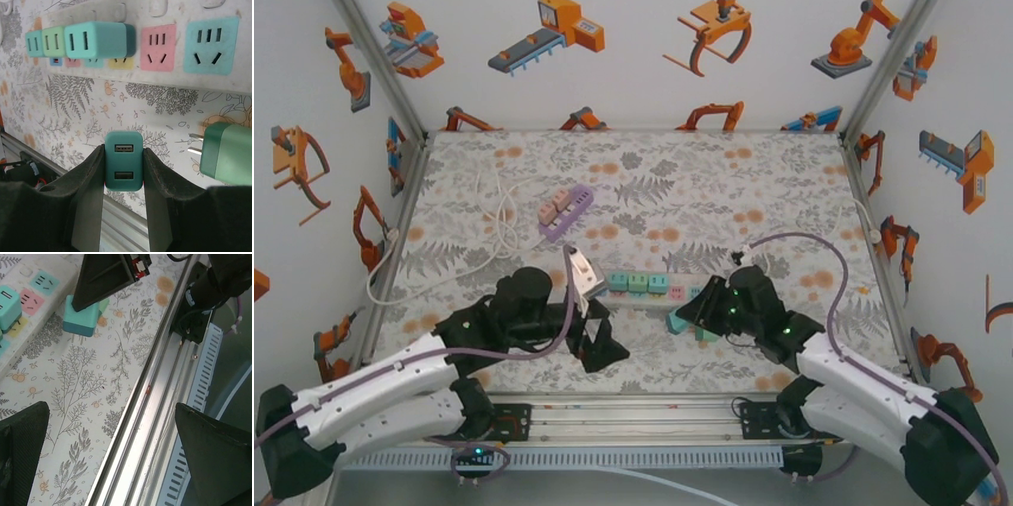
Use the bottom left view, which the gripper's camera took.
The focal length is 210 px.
**depth of the aluminium rail at (154, 385)
[millimeters] No need to be exact. Digits only.**
365

**Checking: how far is the surface at (27, 310) from my camera right now, in millimeters? No need to be exact. Digits only.**
282

**what is distance of the surface at (170, 482) to the camera
[millimeters] No need to be exact. Digits only.**
331

